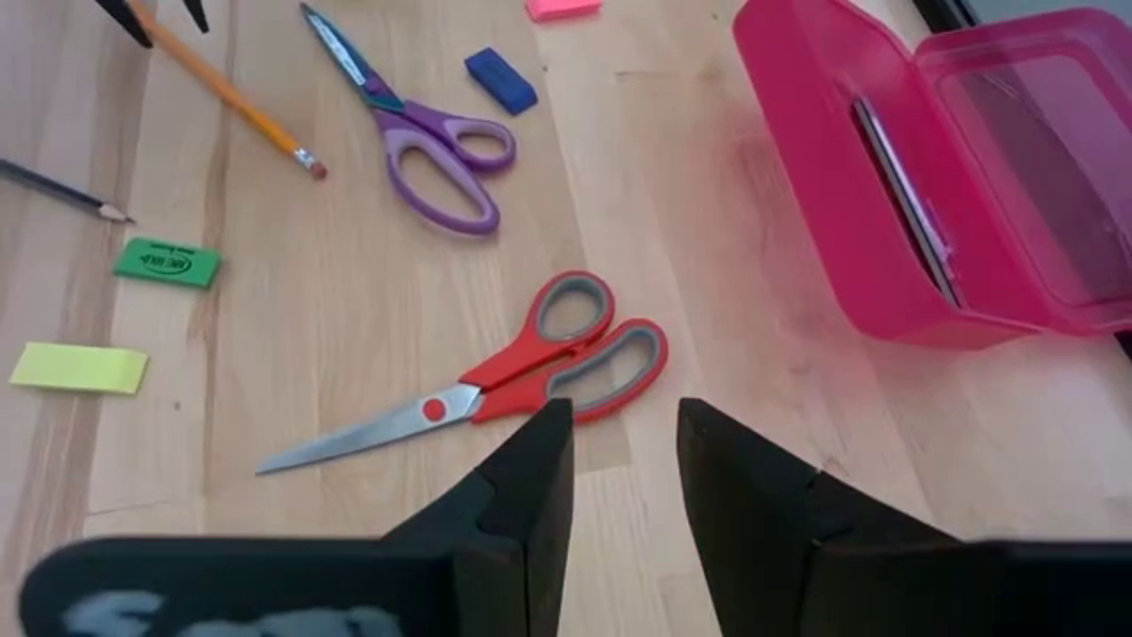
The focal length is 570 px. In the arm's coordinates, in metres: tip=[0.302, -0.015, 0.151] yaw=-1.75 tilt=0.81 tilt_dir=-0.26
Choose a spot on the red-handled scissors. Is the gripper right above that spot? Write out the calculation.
Red-handled scissors: at (508, 386)
Where the gripper would land: (562, 522)
Gap right in the image: about -0.027 m
Gap up in the image: about 0.059 m
Image right, in the arm's axes = (cos(yaw), sin(yaw)) = (cos(-1.75), sin(-1.75)) = (-0.178, -0.984)
Image up, in the arm's axes = (-sin(yaw), cos(yaw)) = (0.984, -0.178)
Move = gap right * image right + gap up * image up = -0.027 * (-0.178, -0.984) + 0.059 * (0.984, -0.178) = (0.063, 0.016) m
Goal = tip + move = (0.302, -0.015) + (0.063, 0.016) = (0.365, 0.001) m
Length of the move = sqrt(0.063^2 + 0.016^2) = 0.065 m
Lined up (within 0.02 m)? 0.065 >= 0.02, so no
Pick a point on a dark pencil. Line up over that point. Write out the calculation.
Dark pencil: at (32, 179)
Where the gripper would land: (562, 522)
Gap right in the image: about -0.275 m
Gap up in the image: about 0.162 m
Image right, in the arm's axes = (cos(yaw), sin(yaw)) = (cos(-1.75), sin(-1.75)) = (-0.178, -0.984)
Image up, in the arm's axes = (-sin(yaw), cos(yaw)) = (0.984, -0.178)
Move = gap right * image right + gap up * image up = -0.275 * (-0.178, -0.984) + 0.162 * (0.984, -0.178) = (0.208, 0.242) m
Goal = tip + move = (0.302, -0.015) + (0.208, 0.242) = (0.510, 0.227) m
Length of the move = sqrt(0.208^2 + 0.242^2) = 0.319 m
Lined up before the move (within 0.02 m)? 0.319 >= 0.02, so no
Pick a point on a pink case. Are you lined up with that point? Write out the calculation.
Pink case: at (1003, 107)
Where the gripper would land: (562, 522)
Gap right in the image: about 0.293 m
Gap up in the image: about 0.266 m
Image right, in the arm's axes = (cos(yaw), sin(yaw)) = (cos(-1.75), sin(-1.75)) = (-0.178, -0.984)
Image up, in the arm's axes = (-sin(yaw), cos(yaw)) = (0.984, -0.178)
Move = gap right * image right + gap up * image up = 0.293 * (-0.178, -0.984) + 0.266 * (0.984, -0.178) = (0.210, -0.336) m
Goal = tip + move = (0.302, -0.015) + (0.210, -0.336) = (0.512, -0.351) m
Length of the move = sqrt(0.210^2 + (-0.336)^2) = 0.396 m
Lined up (within 0.02 m)? 0.396 >= 0.02, so no
